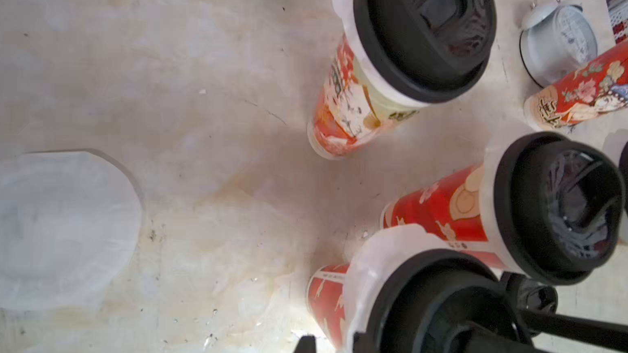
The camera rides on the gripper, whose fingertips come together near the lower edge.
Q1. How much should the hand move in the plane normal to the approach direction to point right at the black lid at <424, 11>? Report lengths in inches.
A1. right: 1.9, up: 4.1

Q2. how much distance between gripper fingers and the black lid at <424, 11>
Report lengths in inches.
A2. 6.1

